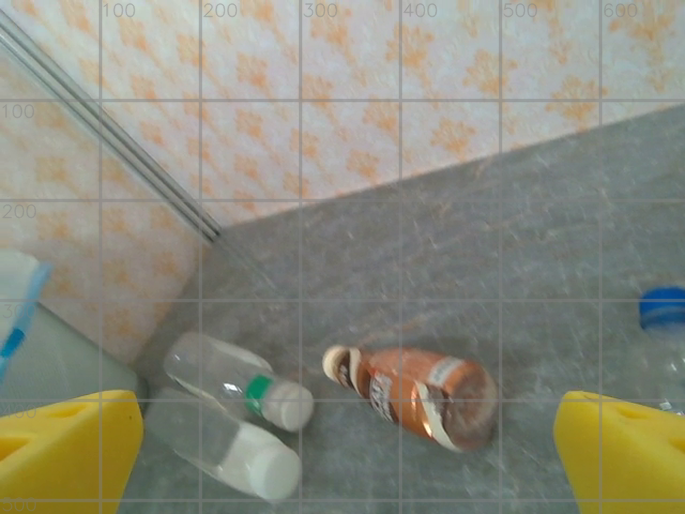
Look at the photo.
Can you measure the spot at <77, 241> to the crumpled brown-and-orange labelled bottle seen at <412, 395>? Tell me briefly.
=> Best guess: 676 mm.
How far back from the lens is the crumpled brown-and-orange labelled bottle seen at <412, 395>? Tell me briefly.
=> 285 mm or so.
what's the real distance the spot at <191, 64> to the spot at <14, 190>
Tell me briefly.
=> The distance is about 352 mm.
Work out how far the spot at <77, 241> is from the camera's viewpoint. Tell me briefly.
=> Close to 715 mm.
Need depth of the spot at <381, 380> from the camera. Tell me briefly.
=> 312 mm from the camera.
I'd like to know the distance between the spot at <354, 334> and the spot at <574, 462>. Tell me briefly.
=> My estimate is 359 mm.
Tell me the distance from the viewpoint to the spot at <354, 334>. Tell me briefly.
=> Depth: 441 mm.
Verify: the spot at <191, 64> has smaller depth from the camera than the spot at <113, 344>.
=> Yes
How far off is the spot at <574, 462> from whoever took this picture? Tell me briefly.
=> About 87 mm.
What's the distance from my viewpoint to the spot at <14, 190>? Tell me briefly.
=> Roughly 655 mm from the viewpoint.
